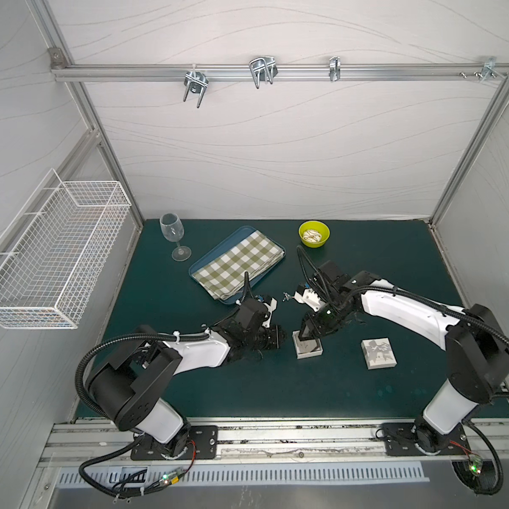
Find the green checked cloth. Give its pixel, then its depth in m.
(222, 278), 1.059 m
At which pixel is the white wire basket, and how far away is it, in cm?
(45, 269), 70.0 cm
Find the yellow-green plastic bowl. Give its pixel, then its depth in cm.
(323, 229), 116.5 cm
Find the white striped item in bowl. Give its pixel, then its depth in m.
(311, 235), 1.154 m
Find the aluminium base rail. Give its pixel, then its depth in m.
(68, 444), 0.764 m
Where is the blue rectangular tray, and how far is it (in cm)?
(222, 249), 114.1 cm
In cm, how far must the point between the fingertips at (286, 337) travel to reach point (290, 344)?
3.1
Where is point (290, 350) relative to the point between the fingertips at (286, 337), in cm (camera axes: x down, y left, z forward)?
3.9, -1.1, 1.0
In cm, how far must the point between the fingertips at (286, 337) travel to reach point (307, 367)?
10.0
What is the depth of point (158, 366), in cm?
46.1
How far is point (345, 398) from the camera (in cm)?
83.2
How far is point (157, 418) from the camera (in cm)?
55.7
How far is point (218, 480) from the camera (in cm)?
71.0
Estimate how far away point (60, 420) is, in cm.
80.7
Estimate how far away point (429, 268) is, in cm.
110.5
